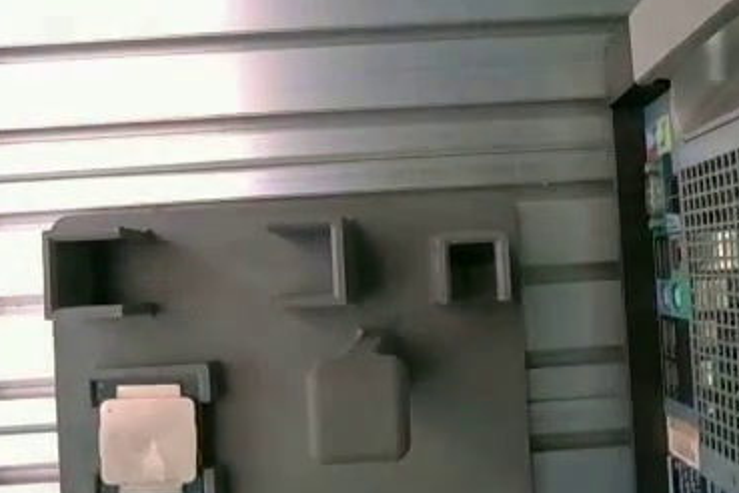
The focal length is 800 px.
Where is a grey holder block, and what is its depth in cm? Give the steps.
Location: (471, 271)
Endpoints: (431, 267), (509, 267)
Size in pixels = 509 − 431 = 78 px
Physical size ≈ 3.3 cm
Depth = focal length × physical size ÷ size in pixels = 800 × 3.3 ÷ 78 = 33.8 cm
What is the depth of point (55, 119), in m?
0.377
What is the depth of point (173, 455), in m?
0.352
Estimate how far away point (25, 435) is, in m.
0.373
